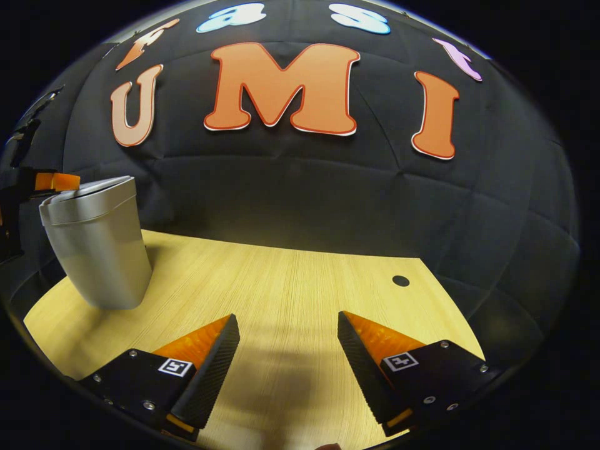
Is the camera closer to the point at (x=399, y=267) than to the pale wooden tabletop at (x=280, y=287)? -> Nope.
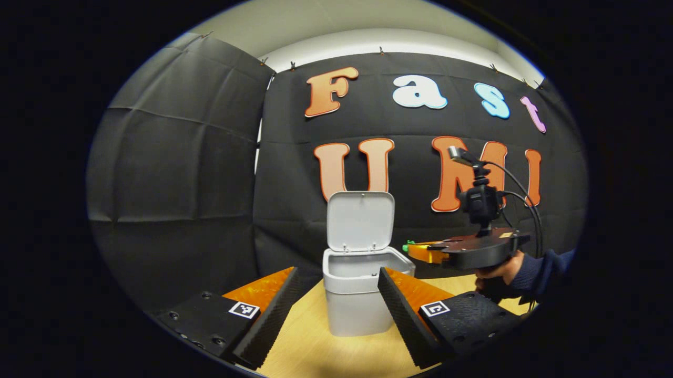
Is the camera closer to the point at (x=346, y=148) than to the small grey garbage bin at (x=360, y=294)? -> Nope.
